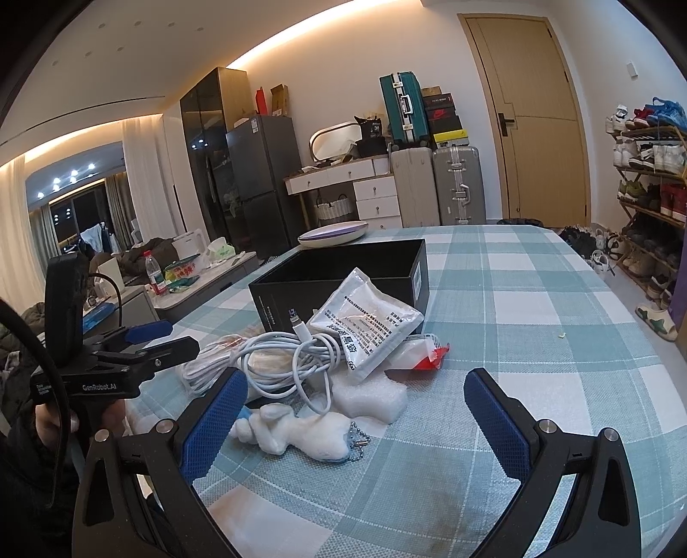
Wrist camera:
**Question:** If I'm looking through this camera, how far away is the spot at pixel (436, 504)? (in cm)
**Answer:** Roughly 10.8 cm

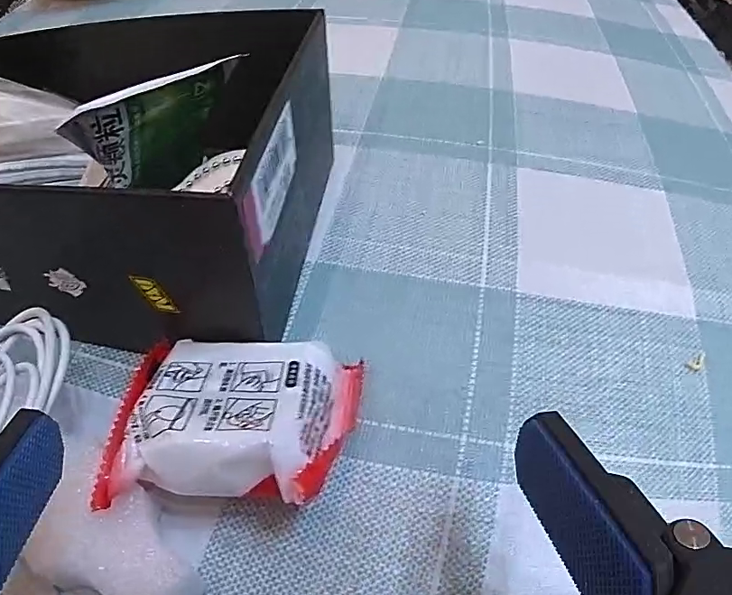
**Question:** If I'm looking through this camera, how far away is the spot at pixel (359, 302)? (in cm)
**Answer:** Roughly 19.6 cm

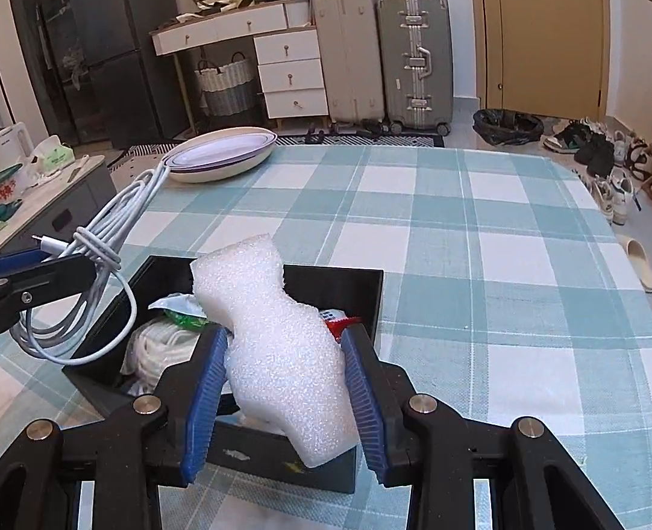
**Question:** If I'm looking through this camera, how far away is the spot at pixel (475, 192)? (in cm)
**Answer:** Roughly 43.8 cm

